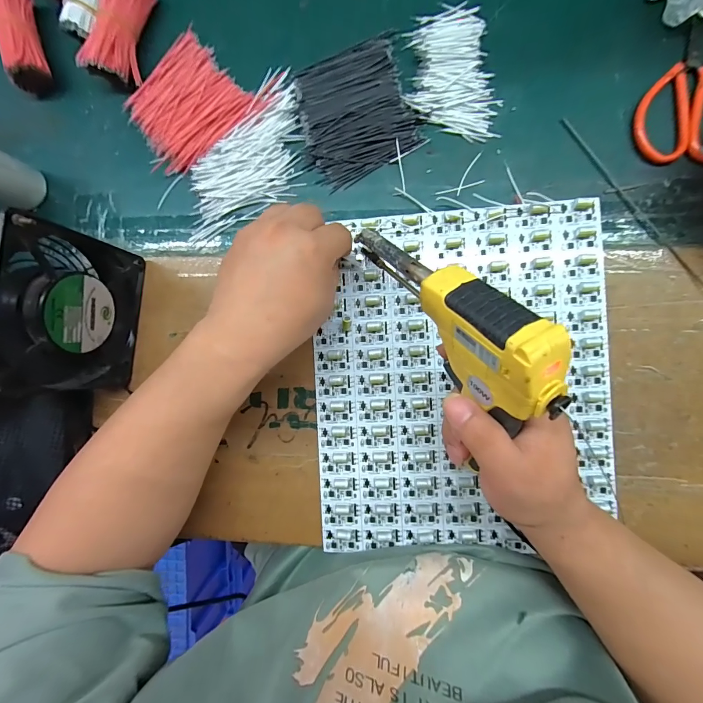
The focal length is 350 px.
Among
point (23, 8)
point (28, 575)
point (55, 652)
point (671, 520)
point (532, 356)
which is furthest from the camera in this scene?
point (23, 8)

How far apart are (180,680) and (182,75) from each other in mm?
456

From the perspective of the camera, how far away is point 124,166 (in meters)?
0.33

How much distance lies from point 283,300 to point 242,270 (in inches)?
1.35

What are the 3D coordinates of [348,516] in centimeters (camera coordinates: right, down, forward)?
(-0.3, 14.6, 30.5)

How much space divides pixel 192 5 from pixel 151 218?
0.659 ft

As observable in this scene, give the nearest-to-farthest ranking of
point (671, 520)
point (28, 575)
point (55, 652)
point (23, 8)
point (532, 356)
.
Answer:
point (532, 356)
point (55, 652)
point (28, 575)
point (671, 520)
point (23, 8)

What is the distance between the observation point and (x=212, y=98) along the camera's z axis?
0.31 meters

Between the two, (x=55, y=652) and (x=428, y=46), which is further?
(x=428, y=46)

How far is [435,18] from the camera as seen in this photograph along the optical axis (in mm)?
301

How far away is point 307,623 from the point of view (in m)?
0.21

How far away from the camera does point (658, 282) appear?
0.921ft

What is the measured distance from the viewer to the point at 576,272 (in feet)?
0.94

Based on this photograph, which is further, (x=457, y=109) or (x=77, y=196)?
(x=77, y=196)

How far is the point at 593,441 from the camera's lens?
0.944ft

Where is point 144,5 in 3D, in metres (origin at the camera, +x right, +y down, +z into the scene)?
(-0.188, -0.313, 0.313)

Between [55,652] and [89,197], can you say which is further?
[89,197]

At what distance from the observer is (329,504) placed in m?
0.31

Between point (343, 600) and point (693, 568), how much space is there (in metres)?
0.29

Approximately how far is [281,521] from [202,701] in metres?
0.13

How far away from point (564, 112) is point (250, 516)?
0.44 metres

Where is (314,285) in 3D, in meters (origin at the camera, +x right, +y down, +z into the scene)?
(-0.024, -0.043, 0.222)

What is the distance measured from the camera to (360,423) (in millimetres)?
306
